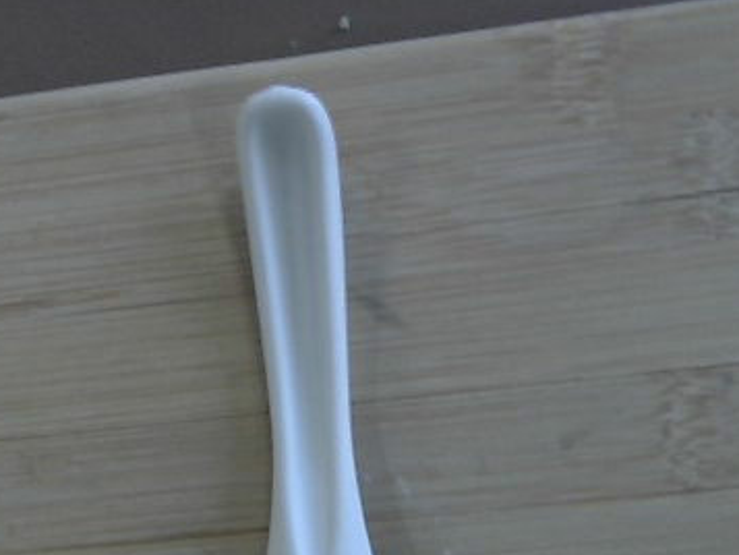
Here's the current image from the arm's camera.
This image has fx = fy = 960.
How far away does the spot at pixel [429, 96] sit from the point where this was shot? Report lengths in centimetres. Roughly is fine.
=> 18 cm
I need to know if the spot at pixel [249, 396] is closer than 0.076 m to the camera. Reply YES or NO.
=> NO
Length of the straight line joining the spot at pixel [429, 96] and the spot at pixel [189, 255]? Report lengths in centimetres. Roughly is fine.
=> 5 cm
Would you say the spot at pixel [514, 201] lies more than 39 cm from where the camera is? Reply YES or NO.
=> NO
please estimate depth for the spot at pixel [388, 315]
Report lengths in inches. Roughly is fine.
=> 7 in
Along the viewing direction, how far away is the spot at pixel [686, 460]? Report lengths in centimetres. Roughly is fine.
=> 18 cm
